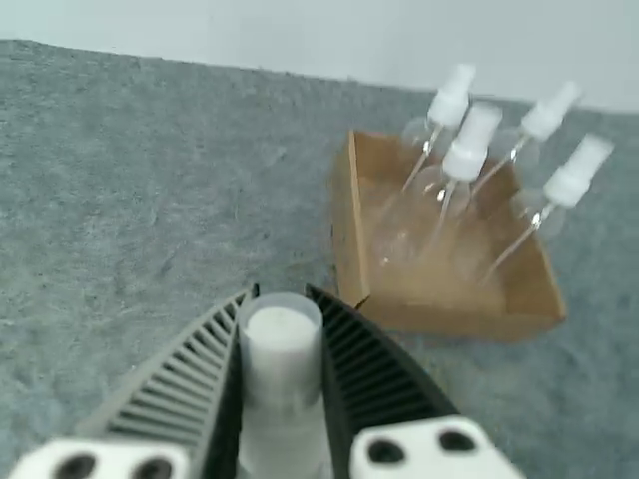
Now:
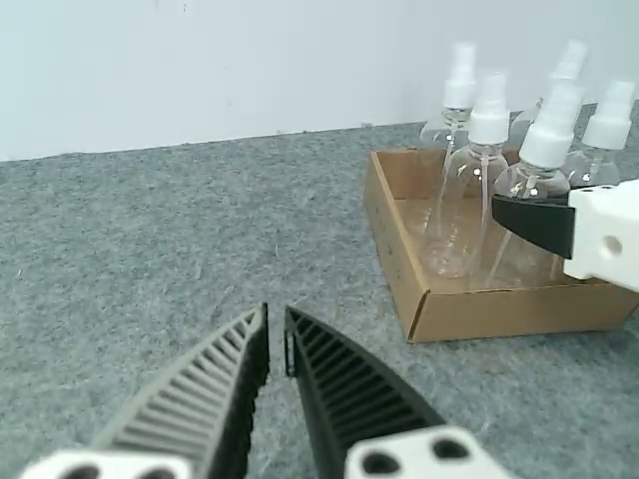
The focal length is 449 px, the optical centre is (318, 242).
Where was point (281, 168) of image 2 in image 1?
[254, 113]
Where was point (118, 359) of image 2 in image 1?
[62, 301]
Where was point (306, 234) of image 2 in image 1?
[267, 198]
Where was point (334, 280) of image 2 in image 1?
[287, 253]
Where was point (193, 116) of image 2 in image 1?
[168, 25]
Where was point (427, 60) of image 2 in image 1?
[427, 28]
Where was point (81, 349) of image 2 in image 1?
[24, 283]
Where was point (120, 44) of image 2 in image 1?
out of view
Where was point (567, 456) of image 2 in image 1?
hidden
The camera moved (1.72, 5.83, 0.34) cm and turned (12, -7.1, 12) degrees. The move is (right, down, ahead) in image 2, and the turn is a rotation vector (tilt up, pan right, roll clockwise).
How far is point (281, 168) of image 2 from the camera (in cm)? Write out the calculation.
In image 1: (254, 113)
Lens distortion: small
With the camera's turn undone = (254, 113) rotated by (-12, 7.1, -12) degrees = (296, 220)
Shift in y = 220 - 168 = 52 px
Pixels from centre = 220 - 242 = -22 px
Depth = (focal length * move down - pixels from centre * move ahead) / shift = (449 * 5.83 - (-22) * 0.34) / 52 = (2617.67 - (-7.48)) / 52 = 2625.15 / 52 = 50.5 cm
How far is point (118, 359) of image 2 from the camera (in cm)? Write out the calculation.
In image 1: (62, 301)
Lens distortion: small
With the camera's turn undone = (62, 301) rotated by (-12, 7.1, -12) degrees = (145, 441)
Shift in y = 441 - 359 = 82 px
Pixels from centre = 441 - 242 = 199 px
Depth = (focal length * move down - pixels from centre * move ahead) / shift = (449 * 5.83 - 199 * 0.34) / 82 = (2617.67 - 67.66) / 82 = 2550.01 / 82 = 31.1 cm
